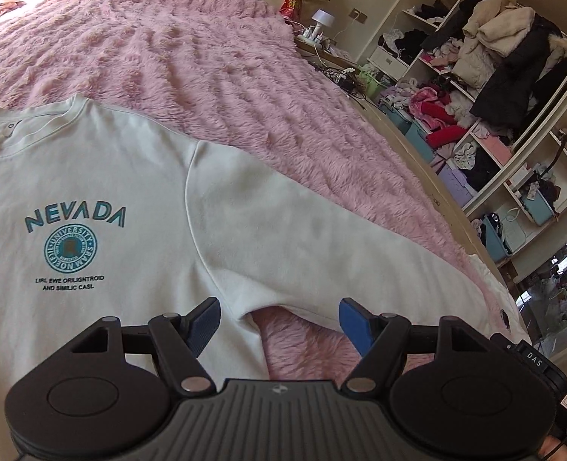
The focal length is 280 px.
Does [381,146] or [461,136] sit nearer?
[381,146]

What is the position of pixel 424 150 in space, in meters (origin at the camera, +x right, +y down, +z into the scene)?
(0.986, -0.561, 1.740)

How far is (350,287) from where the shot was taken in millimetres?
274

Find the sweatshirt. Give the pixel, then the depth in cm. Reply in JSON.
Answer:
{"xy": [89, 195], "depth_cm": 20.6}

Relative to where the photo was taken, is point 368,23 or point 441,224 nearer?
point 441,224

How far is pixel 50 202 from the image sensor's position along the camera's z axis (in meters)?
0.181

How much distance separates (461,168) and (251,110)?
1667 mm

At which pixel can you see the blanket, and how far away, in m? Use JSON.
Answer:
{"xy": [221, 70], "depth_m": 0.503}

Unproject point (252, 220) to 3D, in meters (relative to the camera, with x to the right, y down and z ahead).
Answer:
(-0.030, -0.010, 0.274)

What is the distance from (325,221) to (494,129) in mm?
1766

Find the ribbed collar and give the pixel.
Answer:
[33,134]

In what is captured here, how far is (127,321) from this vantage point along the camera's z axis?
165 millimetres

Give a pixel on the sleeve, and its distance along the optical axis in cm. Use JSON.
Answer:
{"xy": [297, 240], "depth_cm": 28.6}

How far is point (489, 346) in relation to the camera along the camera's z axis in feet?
0.224

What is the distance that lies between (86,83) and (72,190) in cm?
21.8

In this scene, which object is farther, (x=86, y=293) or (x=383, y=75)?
(x=383, y=75)

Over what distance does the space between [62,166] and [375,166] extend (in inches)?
19.02

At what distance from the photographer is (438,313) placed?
29.9 centimetres

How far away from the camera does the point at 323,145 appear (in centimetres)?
44.1

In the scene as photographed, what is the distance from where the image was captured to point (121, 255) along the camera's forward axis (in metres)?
0.191

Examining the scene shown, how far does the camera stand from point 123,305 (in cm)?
17.0
